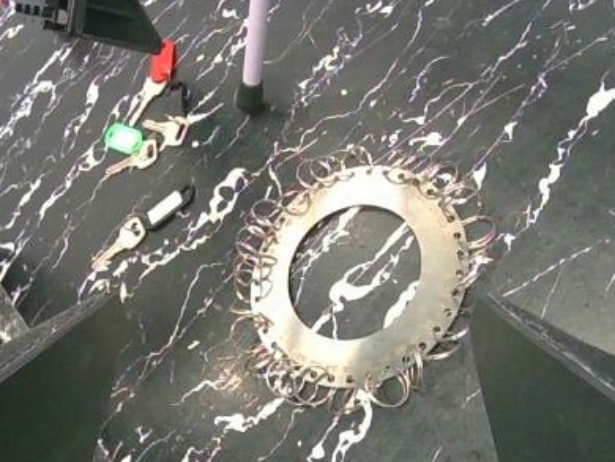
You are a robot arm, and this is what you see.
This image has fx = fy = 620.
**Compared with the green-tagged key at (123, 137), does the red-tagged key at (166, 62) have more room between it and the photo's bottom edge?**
Yes

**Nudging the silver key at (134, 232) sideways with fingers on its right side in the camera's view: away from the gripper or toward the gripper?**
Away from the gripper

